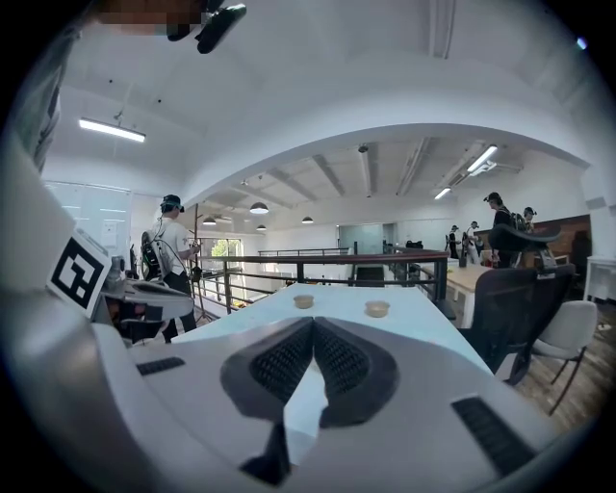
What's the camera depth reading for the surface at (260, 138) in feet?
5.3ft
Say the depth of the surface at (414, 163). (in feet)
11.0ft
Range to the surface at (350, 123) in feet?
3.8ft
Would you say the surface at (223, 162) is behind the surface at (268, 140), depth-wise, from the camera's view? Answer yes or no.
yes
